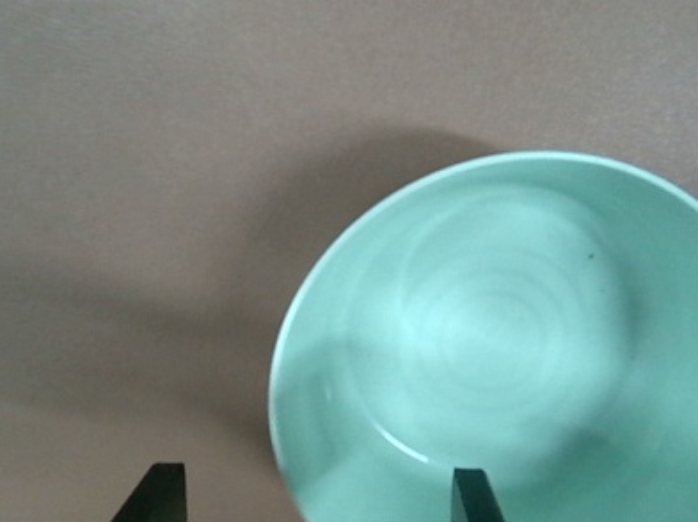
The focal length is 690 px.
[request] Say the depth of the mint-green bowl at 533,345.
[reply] That's 203 mm.
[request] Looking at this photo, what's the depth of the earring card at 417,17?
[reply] I can't spot any earring card.
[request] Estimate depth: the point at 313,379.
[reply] Somewhere near 189 mm.
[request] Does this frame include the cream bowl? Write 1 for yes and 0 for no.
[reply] 0
